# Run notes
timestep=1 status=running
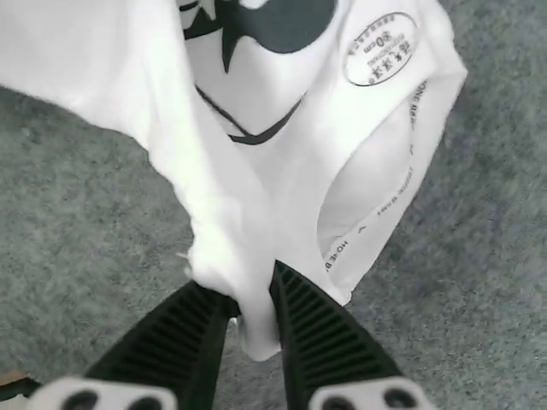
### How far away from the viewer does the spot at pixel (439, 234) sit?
8.5 inches

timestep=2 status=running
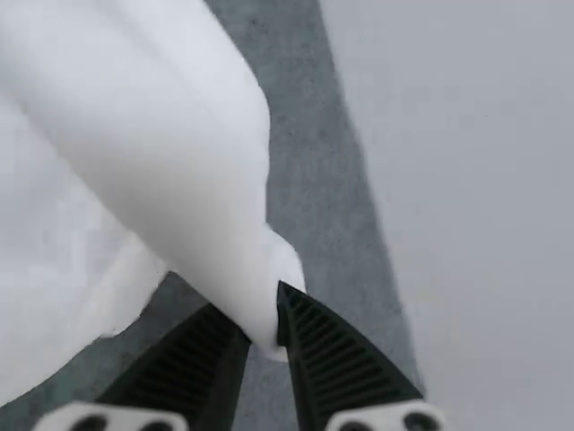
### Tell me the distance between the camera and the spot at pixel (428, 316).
18.8 inches

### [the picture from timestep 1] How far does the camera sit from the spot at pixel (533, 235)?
8.9 inches

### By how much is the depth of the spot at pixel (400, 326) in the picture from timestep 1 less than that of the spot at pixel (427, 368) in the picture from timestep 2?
11.2 inches

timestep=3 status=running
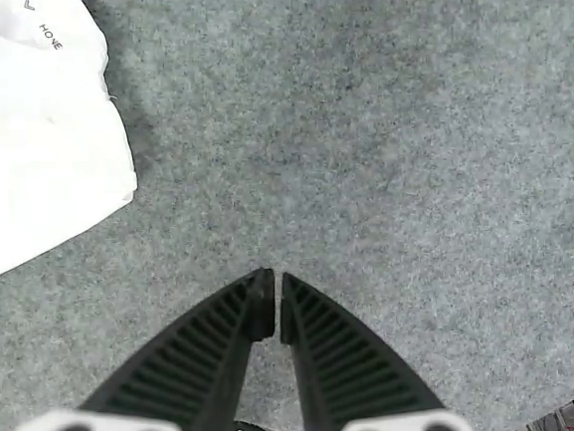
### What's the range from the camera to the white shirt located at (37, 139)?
9.6 inches

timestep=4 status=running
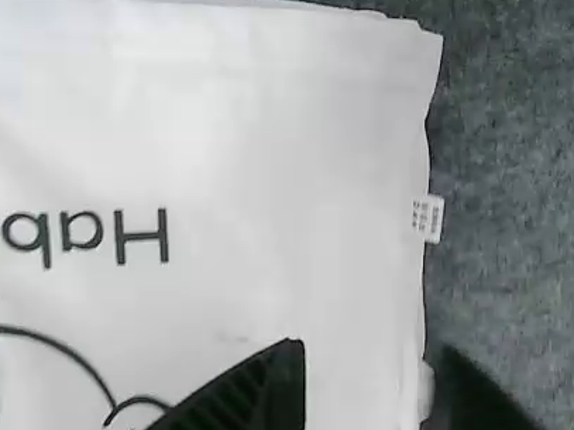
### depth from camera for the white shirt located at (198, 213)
8.4 inches

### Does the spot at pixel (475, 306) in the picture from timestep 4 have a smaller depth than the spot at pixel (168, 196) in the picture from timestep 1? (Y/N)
N

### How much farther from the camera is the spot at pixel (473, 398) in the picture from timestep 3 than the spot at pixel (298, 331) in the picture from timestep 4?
2.3 inches

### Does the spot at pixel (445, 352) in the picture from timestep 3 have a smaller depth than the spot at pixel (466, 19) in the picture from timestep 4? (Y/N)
N

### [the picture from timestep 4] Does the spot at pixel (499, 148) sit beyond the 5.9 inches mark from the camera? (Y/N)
Y

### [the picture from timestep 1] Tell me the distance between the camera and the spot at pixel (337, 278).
7.7 inches

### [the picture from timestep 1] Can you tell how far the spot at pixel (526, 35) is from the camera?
7.7 inches

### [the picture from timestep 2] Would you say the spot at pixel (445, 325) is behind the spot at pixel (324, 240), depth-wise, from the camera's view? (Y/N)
Y

